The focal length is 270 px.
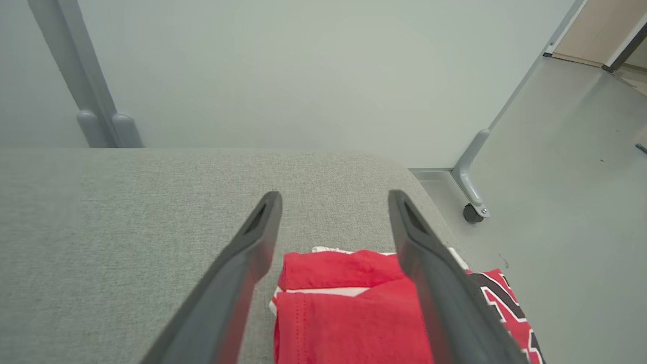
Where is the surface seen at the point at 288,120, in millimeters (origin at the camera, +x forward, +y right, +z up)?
(654, -86, 150)

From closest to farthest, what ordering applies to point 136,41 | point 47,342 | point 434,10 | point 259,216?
point 259,216, point 47,342, point 136,41, point 434,10

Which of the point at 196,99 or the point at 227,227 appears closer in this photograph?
the point at 227,227

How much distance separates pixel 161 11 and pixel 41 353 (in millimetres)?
497

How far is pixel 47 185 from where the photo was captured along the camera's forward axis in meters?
0.263

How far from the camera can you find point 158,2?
1.416 ft

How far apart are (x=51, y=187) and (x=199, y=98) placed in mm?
356

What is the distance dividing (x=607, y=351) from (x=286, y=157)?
3.270ft

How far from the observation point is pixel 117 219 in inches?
9.88

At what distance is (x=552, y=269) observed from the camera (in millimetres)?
855

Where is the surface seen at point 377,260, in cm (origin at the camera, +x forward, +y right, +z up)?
(21.0, 4.2, -6.1)

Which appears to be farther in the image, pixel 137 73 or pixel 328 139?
pixel 328 139

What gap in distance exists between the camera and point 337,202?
0.329m

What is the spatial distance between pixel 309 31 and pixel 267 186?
0.361m

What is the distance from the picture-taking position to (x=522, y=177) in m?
1.150

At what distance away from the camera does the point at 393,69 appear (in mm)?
619

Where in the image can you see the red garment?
(346, 319)

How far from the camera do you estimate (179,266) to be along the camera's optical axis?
9.15 inches
